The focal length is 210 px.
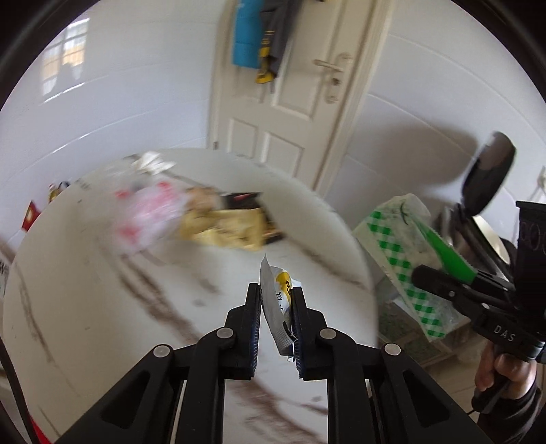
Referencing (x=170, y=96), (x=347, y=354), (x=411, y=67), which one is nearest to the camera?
(x=347, y=354)

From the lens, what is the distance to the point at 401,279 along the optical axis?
0.188 m

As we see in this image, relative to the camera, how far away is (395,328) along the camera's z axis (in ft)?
2.373

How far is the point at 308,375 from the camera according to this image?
2.46 inches

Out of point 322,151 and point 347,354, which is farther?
point 322,151

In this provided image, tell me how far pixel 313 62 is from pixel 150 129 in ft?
3.205

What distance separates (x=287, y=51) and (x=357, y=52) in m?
0.371

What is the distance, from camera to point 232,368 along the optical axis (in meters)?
0.061

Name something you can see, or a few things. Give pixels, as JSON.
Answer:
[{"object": "pink-printed clear plastic bag", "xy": [147, 215]}, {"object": "round white table", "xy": [102, 307]}, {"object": "yellow wrapper", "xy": [232, 229]}, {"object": "dark wrapper", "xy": [246, 202]}, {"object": "crumpled paper", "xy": [150, 162]}]

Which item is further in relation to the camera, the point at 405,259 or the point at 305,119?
the point at 305,119

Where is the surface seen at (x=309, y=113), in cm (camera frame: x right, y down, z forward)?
(16.6, -53.9, 92.7)

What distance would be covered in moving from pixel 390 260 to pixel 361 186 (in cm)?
79.2

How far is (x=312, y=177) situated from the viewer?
109.0 centimetres

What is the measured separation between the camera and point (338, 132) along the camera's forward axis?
0.866 metres

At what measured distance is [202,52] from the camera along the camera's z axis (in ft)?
3.047

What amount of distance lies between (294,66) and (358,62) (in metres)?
0.338

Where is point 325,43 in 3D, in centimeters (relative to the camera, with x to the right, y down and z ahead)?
(22.7, -80.5, 67.6)

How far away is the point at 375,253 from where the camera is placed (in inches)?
8.41
